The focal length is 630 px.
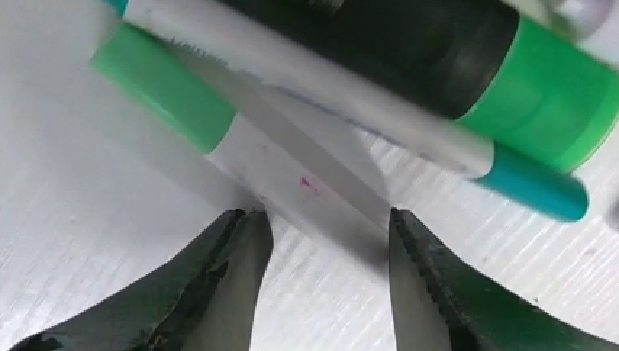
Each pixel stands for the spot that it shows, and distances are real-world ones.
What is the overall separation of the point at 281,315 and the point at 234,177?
0.044m

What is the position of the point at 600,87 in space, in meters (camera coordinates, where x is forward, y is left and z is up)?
(0.133, -0.063, 0.019)

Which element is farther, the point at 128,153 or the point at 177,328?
the point at 128,153

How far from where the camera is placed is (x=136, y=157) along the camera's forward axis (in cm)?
14.0

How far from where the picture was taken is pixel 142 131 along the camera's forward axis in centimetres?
13.7

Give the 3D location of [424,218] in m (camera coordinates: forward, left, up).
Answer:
(0.156, -0.028, -0.010)

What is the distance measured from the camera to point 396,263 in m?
0.127

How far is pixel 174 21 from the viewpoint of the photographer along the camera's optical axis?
11.8 cm

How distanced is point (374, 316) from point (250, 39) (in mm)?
83

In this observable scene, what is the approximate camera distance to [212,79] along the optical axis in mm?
129

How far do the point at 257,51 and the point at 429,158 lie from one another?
45mm

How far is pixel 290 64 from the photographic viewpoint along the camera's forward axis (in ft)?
0.411

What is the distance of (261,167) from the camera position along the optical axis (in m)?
0.135

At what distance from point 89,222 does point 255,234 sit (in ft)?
0.126

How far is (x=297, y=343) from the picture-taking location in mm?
167

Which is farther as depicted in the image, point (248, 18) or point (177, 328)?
point (248, 18)

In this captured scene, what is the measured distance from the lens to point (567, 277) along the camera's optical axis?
0.564ft

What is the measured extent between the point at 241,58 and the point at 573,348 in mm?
81

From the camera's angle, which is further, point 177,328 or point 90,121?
point 90,121

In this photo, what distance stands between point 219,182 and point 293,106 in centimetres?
2.6

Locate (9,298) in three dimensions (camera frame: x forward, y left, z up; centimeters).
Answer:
(14.9, 7.0, -2.8)

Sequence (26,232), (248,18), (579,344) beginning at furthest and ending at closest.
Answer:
(26,232), (248,18), (579,344)

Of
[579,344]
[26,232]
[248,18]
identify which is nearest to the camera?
[579,344]
